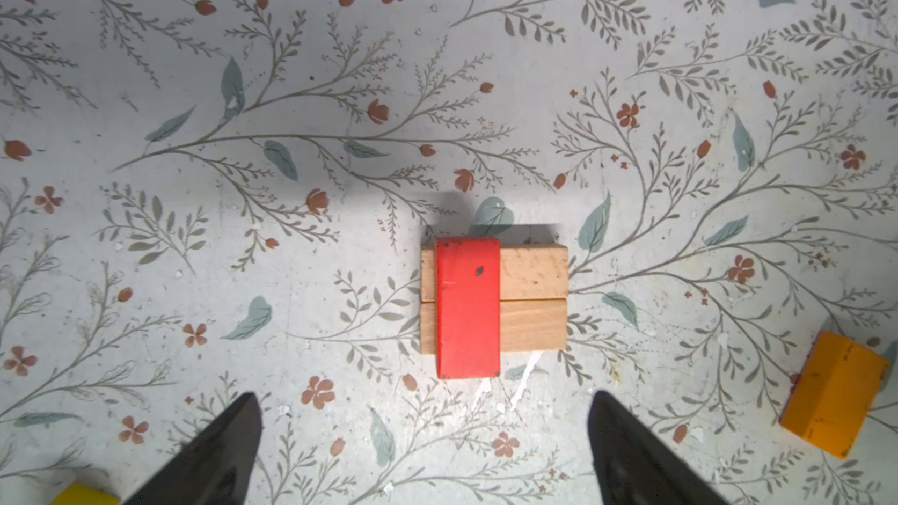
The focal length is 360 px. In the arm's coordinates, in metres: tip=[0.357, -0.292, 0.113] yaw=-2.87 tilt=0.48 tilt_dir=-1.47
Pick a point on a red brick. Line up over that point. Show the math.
Red brick: at (469, 307)
Going straight down, the gripper lands at: (404, 310)
Error right in the image ≈ 0.028 m
Error up in the image ≈ 0.008 m
Image right, in the arm's axes = (cos(yaw), sin(yaw)) = (cos(-2.87), sin(-2.87)) = (-0.963, -0.268)
Image up, in the arm's axes = (-sin(yaw), cos(yaw)) = (0.268, -0.963)
Move = error right × image right + error up × image up = 0.028 × (-0.963, -0.268) + 0.008 × (0.268, -0.963) = (-0.025, -0.015) m
New position = tip + move = (0.357, -0.292) + (-0.025, -0.015) = (0.332, -0.307) m
Length of the move = √((-0.025)² + (-0.015)²) = 0.029 m
Lined up before moving (within 0.02 m)? 0.029 ≥ 0.02, so no
